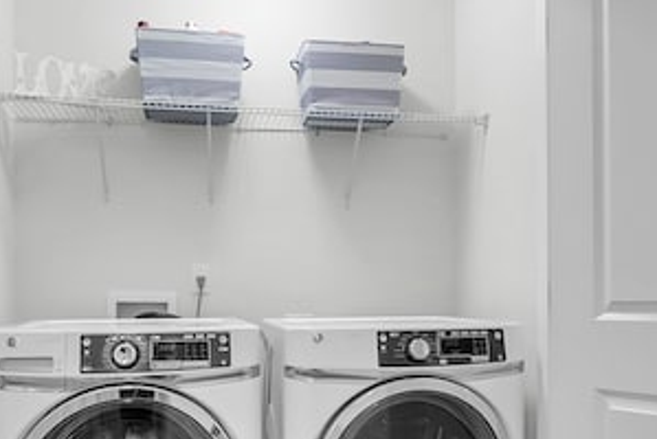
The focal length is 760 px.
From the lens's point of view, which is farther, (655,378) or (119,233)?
(119,233)

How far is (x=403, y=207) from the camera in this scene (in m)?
3.04

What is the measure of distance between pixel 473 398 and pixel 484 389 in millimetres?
38

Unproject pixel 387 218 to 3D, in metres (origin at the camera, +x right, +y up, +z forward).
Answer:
(0.24, 0.00, 3.02)

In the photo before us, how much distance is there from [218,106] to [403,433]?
130 cm

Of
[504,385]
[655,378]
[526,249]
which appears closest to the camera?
[655,378]

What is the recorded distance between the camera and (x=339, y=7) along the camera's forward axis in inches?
121

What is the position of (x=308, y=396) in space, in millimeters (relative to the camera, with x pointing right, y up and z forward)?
(-50, -451, 1891)

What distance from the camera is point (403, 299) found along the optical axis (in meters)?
3.01

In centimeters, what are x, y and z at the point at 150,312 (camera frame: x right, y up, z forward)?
(-64, -34, 272)

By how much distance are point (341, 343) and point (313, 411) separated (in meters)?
0.19

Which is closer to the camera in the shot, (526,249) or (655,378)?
(655,378)

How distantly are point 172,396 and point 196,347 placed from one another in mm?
131

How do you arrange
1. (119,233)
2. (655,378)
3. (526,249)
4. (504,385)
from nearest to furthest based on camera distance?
(655,378) → (504,385) → (526,249) → (119,233)

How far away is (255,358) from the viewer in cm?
192

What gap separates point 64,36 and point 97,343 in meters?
1.47

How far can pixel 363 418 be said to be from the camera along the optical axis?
1.92 m

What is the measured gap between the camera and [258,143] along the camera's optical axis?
2.95 m

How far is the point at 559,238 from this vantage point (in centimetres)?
187

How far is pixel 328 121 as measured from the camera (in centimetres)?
282

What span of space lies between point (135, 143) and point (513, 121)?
1356 mm

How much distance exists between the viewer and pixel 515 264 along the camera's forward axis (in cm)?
244

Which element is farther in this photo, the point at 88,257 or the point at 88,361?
the point at 88,257
